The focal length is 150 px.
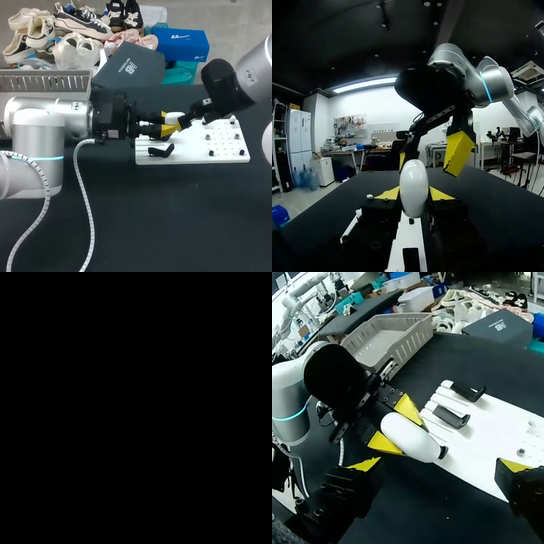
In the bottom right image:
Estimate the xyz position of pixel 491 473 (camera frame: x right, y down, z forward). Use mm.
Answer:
(123, 103, 191)

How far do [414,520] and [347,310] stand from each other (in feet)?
5.748

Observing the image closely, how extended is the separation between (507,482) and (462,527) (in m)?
0.174

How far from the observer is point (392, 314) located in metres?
0.506

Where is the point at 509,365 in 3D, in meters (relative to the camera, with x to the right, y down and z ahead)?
(0.226, -0.097, 0.277)

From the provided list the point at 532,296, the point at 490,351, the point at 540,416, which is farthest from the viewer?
the point at 532,296

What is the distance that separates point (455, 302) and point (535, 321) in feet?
2.114

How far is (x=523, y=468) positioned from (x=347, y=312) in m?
1.779

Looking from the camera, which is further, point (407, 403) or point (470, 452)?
point (470, 452)

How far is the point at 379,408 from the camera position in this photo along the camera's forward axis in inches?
6.71

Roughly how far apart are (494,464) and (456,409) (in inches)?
4.89

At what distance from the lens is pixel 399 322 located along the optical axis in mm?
518

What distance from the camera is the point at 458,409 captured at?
272 mm

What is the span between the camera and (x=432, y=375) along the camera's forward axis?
354mm

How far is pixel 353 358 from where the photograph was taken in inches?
6.94

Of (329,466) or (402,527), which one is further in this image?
(329,466)

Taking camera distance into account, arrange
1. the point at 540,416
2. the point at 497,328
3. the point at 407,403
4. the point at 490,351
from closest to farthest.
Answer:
the point at 407,403, the point at 540,416, the point at 490,351, the point at 497,328

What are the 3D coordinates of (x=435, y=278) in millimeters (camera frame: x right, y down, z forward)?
(410, -2911, 2448)

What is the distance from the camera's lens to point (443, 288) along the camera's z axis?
250.6cm

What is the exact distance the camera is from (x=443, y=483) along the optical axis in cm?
22.4

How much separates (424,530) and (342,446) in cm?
25.5

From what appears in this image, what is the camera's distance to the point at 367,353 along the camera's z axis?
563 millimetres

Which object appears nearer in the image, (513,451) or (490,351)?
(513,451)
